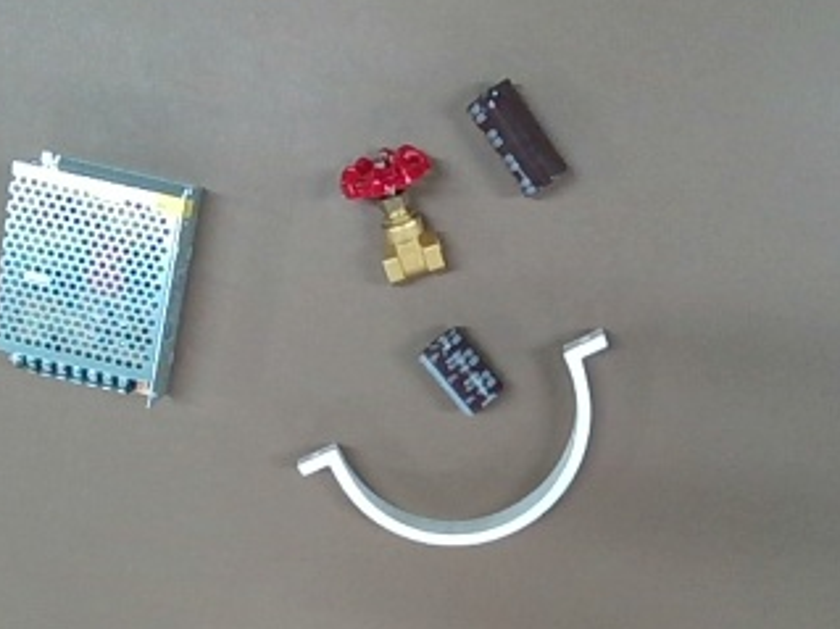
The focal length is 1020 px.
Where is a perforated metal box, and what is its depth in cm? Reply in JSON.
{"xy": [96, 253], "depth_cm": 58.5}
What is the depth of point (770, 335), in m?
0.612
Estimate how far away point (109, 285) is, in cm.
59.1
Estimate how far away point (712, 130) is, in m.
0.587
